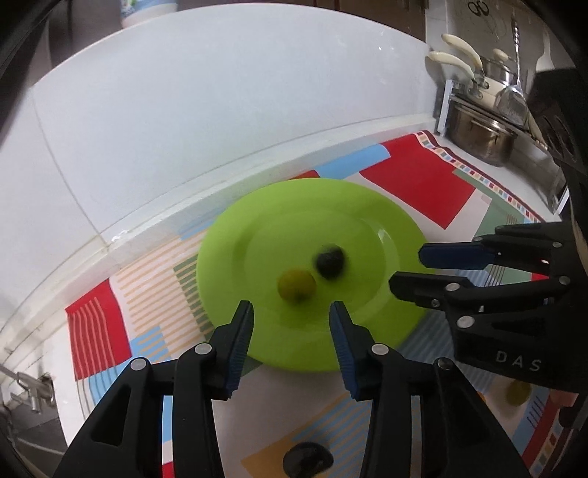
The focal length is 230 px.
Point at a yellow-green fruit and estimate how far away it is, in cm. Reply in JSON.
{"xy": [296, 286], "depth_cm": 16.9}
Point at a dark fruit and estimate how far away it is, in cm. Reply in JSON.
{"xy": [329, 260], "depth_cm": 18.9}
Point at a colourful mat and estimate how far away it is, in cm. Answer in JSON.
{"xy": [415, 183], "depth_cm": 29.2}
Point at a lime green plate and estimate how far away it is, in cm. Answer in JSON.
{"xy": [257, 228], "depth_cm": 23.4}
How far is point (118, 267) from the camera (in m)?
0.20
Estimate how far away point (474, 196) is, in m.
0.27
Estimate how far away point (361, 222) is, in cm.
23.5
